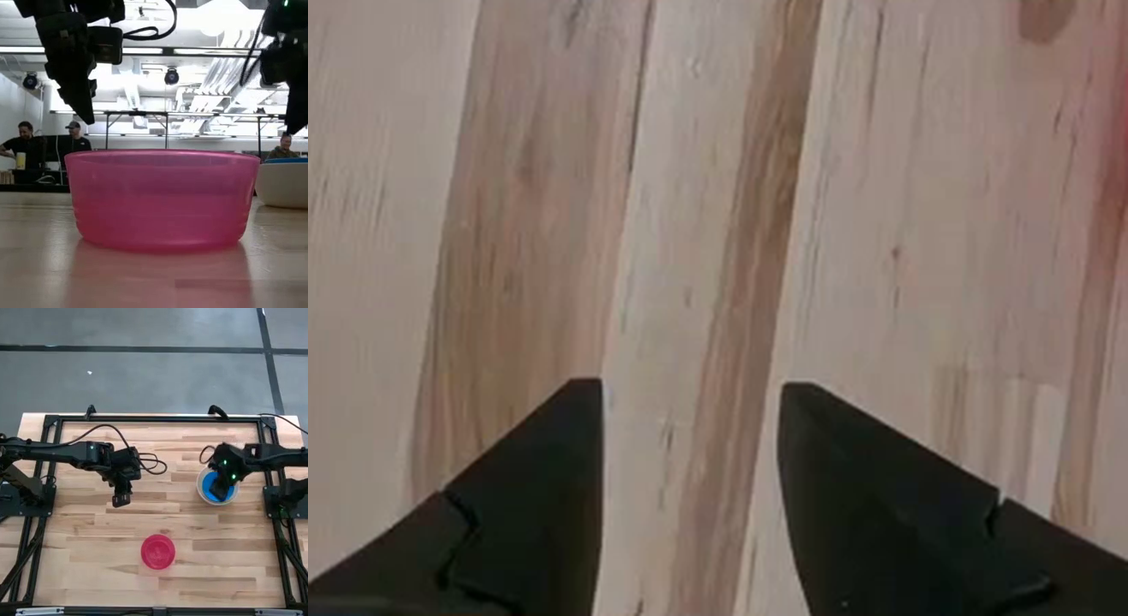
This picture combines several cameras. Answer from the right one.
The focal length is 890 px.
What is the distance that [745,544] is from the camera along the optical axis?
23.2 cm

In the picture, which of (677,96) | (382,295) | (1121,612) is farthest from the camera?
(677,96)

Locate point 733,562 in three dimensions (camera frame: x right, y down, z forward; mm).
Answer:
(4, 65, 231)

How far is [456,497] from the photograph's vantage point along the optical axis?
73 millimetres

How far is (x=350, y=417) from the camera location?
203 mm

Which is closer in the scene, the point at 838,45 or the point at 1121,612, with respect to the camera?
the point at 1121,612

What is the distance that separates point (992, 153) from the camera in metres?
0.250

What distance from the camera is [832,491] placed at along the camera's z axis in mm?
88

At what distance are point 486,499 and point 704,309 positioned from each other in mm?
156

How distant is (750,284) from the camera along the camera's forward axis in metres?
0.231

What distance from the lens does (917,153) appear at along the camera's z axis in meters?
0.244

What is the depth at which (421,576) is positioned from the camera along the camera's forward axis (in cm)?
6.0

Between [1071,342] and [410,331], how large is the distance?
0.590 ft

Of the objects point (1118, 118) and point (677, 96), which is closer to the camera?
point (677, 96)

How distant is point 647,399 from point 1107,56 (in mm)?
163

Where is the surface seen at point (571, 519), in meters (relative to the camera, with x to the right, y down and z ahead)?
(-0.013, 0.018, 0.075)

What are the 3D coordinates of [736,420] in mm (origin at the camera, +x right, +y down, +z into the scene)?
(4, 29, 230)

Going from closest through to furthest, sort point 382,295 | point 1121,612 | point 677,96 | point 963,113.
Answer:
point 1121,612 < point 382,295 < point 677,96 < point 963,113

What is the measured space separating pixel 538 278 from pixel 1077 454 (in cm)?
15.8

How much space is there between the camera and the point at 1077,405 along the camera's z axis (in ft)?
0.849

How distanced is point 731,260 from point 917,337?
5.6cm

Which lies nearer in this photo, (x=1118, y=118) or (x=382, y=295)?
(x=382, y=295)

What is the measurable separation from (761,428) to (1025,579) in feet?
0.555
